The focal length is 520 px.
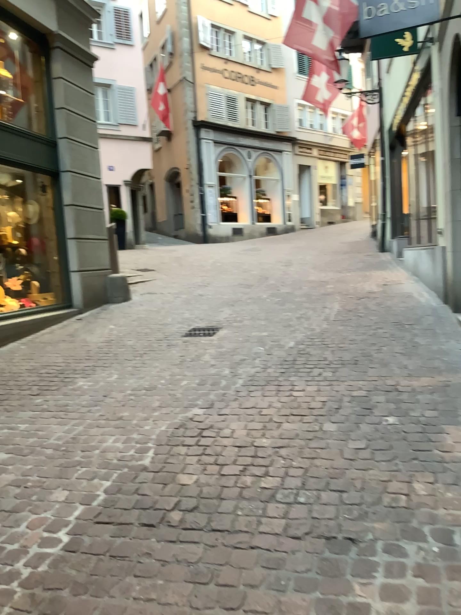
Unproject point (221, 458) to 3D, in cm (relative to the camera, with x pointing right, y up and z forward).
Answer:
(-4, -82, 266)

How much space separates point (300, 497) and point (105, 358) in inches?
120

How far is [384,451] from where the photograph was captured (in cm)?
256

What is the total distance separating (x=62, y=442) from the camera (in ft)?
10.1

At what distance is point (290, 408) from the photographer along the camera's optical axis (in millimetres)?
3248

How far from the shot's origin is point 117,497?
2.39m

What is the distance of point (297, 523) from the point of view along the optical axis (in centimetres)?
205

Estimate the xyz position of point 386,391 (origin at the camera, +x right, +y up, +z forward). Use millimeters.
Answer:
(1021, -590, 3355)

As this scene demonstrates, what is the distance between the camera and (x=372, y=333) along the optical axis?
4809 mm

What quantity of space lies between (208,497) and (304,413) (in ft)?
3.34

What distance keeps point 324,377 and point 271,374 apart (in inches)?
16.3

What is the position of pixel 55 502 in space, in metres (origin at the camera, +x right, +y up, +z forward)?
(-0.81, -0.94, 2.41)

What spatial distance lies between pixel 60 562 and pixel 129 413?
58.2 inches

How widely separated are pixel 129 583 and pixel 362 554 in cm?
83

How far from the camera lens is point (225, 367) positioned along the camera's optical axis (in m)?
4.24

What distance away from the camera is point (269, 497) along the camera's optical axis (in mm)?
2264

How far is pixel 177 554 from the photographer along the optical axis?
1.95 meters

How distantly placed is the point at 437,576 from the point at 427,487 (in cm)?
55
